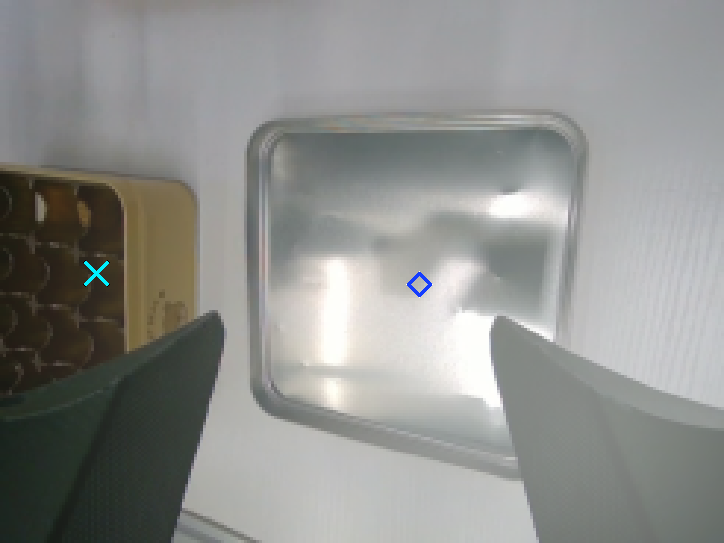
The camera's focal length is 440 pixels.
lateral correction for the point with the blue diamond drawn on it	Right
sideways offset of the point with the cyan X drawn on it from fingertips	Left 6.7 in
